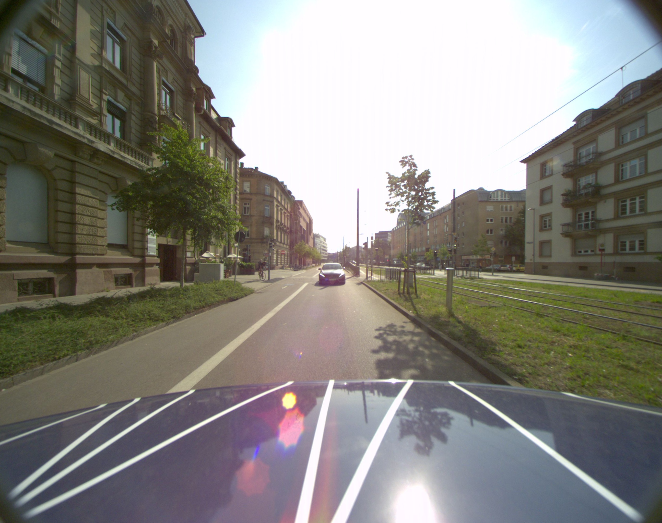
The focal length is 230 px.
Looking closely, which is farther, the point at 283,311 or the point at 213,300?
the point at 213,300

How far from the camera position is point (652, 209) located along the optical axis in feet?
60.2

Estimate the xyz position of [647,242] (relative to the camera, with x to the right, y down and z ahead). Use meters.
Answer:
(25.23, -1.68, 18.60)

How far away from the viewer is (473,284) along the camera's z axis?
16.9 m

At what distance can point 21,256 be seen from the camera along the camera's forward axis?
8059mm

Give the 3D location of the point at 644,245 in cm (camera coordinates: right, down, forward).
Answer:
(2527, -150, 1883)

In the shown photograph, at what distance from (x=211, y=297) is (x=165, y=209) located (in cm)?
381

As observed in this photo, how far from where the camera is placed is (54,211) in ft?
29.3

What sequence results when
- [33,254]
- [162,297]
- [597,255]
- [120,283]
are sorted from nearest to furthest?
1. [162,297]
2. [33,254]
3. [120,283]
4. [597,255]

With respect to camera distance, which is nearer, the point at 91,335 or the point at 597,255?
the point at 91,335

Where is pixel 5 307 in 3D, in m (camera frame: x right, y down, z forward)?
(-10.57, 1.42, 7.52)

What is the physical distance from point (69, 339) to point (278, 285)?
1256 centimetres

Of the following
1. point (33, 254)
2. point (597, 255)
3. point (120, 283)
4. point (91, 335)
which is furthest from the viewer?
point (597, 255)

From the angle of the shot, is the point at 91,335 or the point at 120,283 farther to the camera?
the point at 120,283

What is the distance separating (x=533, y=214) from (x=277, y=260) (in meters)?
38.9

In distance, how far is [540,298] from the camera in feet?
35.6

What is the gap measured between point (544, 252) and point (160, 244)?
38817 millimetres

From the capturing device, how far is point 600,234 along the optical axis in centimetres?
2192

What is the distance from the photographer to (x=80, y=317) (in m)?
6.13

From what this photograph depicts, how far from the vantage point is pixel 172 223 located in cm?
896

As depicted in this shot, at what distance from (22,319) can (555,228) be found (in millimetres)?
39263

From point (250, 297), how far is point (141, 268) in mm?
7016

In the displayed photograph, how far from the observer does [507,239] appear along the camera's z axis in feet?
176
